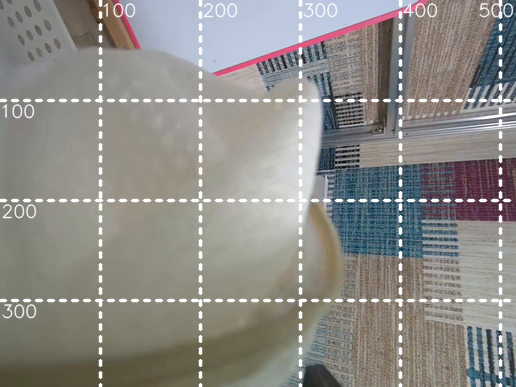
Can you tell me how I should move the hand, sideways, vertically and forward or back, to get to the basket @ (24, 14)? Left: 16.5 cm, up: 12.6 cm and forward: 22.3 cm
